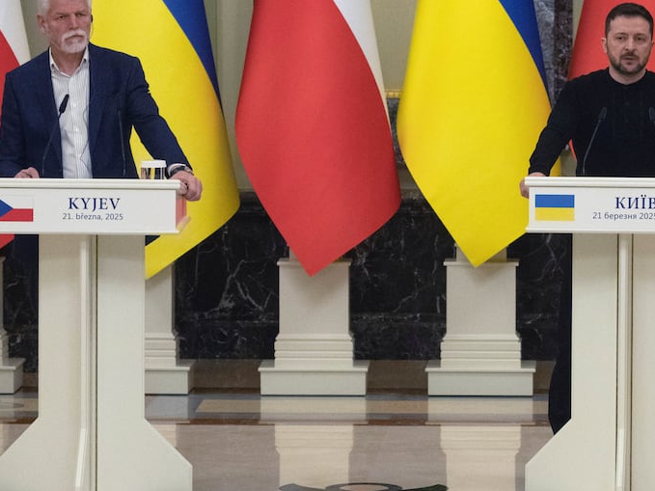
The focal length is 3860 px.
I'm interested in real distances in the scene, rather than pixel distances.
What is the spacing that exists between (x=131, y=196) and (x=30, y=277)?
224 centimetres

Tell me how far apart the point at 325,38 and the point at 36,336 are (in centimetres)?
266

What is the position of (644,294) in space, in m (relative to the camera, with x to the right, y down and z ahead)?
(0.93, 0.14, 11.33)

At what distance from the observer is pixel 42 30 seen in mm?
11709

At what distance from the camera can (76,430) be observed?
11.6 m

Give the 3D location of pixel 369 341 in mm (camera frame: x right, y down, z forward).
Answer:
(197, 448, 17912)

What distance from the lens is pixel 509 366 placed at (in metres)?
16.4

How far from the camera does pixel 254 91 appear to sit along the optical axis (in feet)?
51.7

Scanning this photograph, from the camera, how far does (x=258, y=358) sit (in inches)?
714

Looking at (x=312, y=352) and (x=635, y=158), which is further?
(x=312, y=352)

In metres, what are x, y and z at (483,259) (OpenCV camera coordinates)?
(0.64, 0.06, 15.73)

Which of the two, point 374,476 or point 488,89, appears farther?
point 488,89

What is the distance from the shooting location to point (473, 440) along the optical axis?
13930 millimetres

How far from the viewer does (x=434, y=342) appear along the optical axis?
1787cm

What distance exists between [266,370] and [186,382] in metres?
0.37

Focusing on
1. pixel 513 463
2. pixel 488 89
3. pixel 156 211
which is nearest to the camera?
pixel 156 211

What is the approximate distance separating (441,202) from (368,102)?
51cm

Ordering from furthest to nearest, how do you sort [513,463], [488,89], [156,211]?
[488,89] → [513,463] → [156,211]

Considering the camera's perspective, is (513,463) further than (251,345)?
No

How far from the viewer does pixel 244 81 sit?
51.8 feet

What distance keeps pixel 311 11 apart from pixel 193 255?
258 centimetres

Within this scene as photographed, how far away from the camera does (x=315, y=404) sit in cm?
1568

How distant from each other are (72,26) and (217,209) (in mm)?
4431
